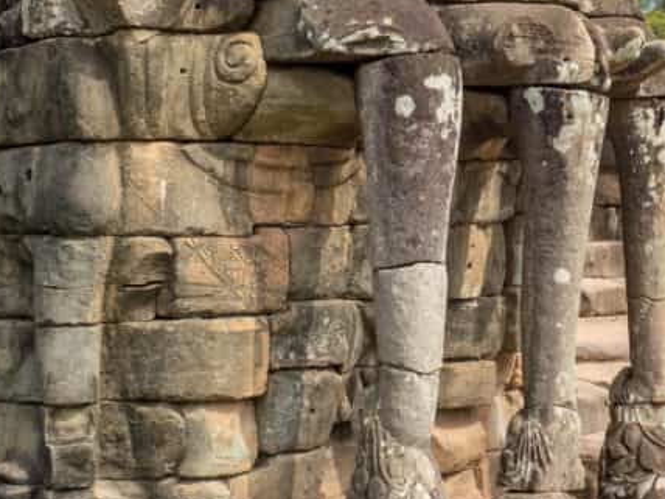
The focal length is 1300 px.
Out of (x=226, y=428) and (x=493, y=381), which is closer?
(x=226, y=428)

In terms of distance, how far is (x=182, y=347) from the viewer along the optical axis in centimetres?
463

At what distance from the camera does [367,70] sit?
453 centimetres

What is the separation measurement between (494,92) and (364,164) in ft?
2.67

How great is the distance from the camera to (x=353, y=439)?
5.39 m

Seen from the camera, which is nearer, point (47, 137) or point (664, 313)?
point (47, 137)

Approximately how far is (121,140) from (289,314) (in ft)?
3.10

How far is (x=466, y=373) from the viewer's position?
19.5 feet

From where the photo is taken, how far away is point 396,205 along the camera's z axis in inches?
176

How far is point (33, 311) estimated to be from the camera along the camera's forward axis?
4850 millimetres

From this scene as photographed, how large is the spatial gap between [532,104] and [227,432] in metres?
1.73

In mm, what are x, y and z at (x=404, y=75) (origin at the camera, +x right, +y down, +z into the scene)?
(250, -601, 4469)

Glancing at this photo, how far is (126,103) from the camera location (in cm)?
456

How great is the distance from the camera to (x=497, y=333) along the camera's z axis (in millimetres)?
6114

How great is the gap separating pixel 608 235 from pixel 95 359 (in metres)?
6.40

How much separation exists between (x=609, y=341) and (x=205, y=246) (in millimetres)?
4927

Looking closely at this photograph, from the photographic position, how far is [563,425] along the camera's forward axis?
5176 mm

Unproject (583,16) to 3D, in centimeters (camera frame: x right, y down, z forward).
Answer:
(107, -99, 546)

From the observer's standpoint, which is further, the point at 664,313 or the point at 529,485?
the point at 664,313

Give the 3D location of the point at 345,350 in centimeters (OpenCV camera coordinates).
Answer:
(5, 40, 518)

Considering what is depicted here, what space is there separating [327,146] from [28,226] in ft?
3.79
